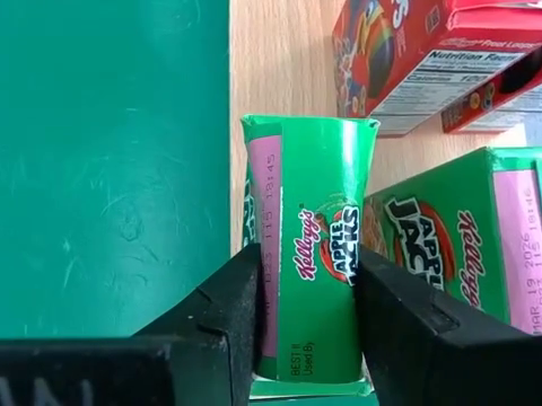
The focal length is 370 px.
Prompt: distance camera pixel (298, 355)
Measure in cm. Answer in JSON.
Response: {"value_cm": 8.7}

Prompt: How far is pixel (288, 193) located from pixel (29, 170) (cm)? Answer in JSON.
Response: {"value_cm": 23.1}

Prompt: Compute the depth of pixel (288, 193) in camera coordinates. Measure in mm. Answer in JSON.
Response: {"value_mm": 92}

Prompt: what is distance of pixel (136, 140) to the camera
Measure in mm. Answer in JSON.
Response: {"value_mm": 259}

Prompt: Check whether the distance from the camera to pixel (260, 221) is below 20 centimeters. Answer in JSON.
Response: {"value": true}

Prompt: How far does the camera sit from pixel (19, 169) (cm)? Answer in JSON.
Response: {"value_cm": 25.0}

